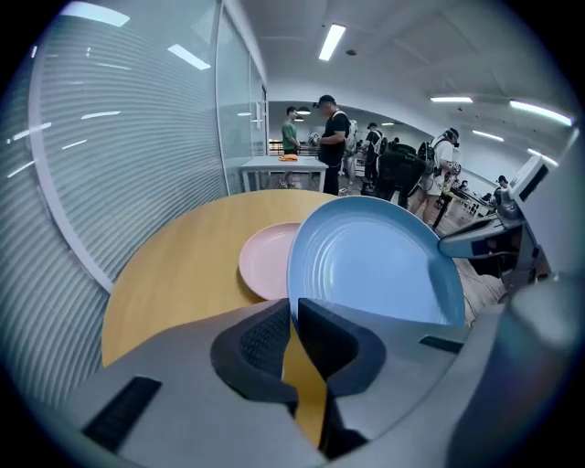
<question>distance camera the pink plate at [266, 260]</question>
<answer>0.33 metres</answer>
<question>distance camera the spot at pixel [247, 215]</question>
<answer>0.53 metres</answer>
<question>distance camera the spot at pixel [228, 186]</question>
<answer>1.25 metres</answer>
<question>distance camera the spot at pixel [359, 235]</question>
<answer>0.16 metres</answer>
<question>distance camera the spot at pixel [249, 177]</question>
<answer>1.96 metres</answer>
